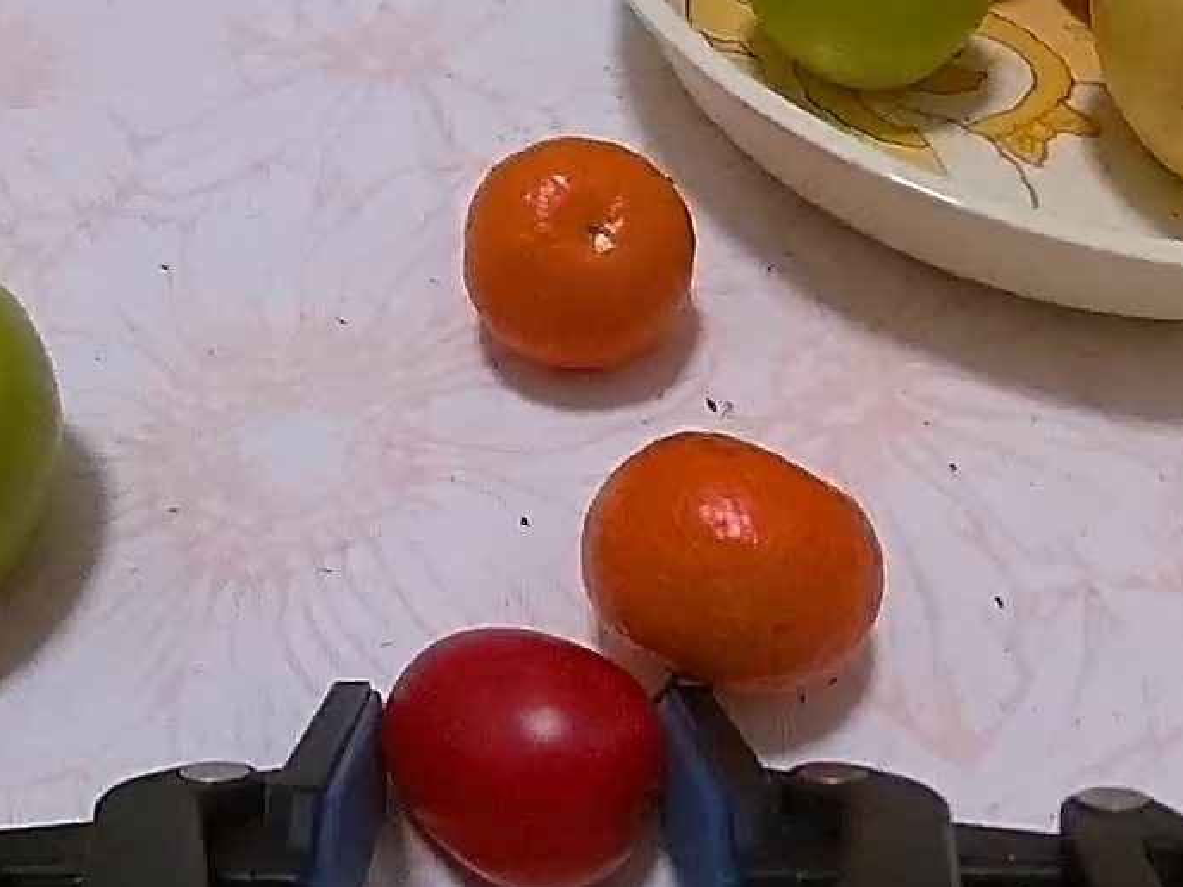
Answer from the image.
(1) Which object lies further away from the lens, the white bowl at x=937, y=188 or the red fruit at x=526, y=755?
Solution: white bowl
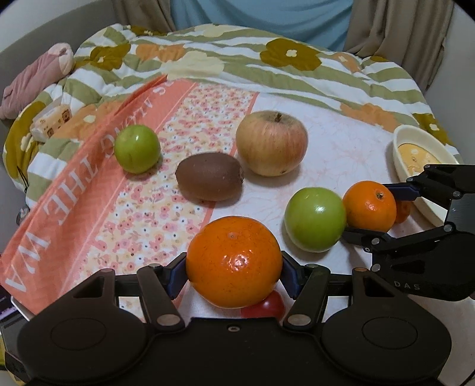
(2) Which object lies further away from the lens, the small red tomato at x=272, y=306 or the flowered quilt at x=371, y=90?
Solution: flowered quilt
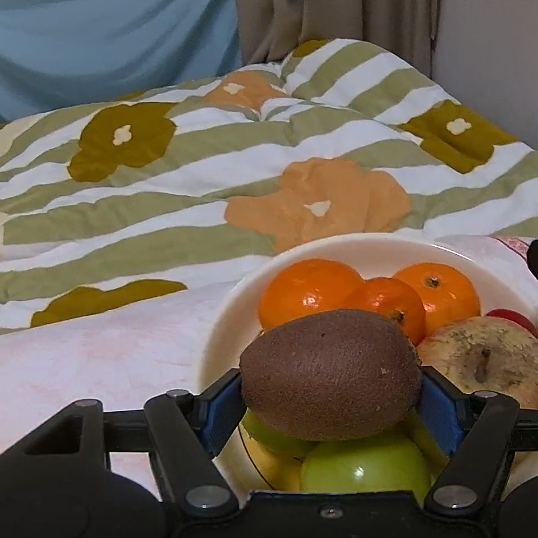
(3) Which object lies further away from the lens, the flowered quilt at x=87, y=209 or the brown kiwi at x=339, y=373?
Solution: flowered quilt
